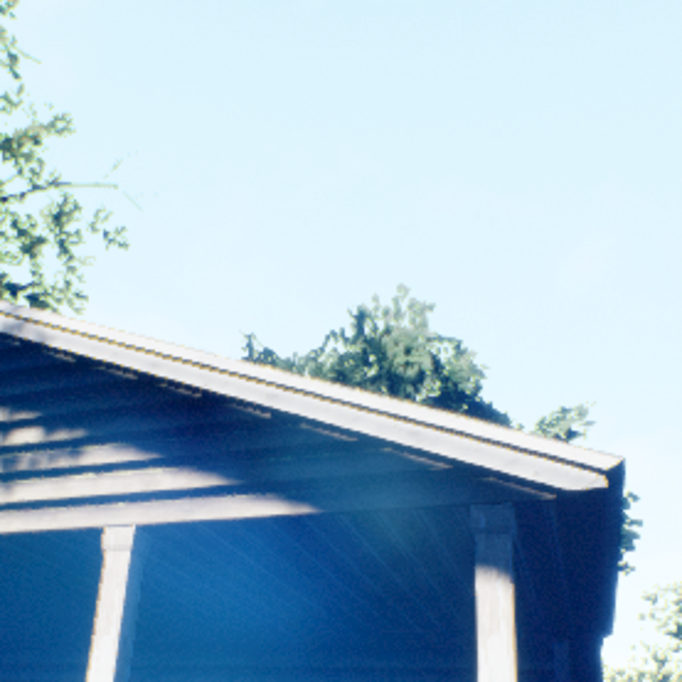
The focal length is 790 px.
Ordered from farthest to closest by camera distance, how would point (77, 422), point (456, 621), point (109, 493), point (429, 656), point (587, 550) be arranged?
point (429, 656) → point (456, 621) → point (77, 422) → point (109, 493) → point (587, 550)

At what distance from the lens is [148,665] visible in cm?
983

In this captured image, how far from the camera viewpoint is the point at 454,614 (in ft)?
23.4

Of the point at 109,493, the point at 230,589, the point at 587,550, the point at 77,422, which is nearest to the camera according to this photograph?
the point at 587,550

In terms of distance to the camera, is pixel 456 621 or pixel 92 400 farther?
pixel 456 621

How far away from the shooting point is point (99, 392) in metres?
5.91

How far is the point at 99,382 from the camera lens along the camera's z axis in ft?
19.5

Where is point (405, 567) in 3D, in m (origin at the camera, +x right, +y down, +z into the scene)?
(0.49, 1.73, 5.81)

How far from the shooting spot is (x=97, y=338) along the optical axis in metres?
5.42

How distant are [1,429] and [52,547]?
1034 mm

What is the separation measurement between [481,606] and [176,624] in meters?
4.99

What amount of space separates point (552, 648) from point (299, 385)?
5627mm

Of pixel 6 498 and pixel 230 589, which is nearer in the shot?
pixel 6 498

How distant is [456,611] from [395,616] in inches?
25.4

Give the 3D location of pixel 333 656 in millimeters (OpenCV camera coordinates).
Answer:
(-80, 3919, 9243)

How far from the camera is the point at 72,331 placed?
5500 millimetres

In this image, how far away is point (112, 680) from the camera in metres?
4.66

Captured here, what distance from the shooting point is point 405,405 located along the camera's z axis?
4401mm

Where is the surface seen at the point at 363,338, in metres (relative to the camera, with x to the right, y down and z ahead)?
(1.16, 0.21, 45.64)

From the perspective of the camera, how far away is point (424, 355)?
4171cm

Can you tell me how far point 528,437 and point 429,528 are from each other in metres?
1.19

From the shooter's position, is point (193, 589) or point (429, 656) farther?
point (429, 656)

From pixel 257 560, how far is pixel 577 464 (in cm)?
278
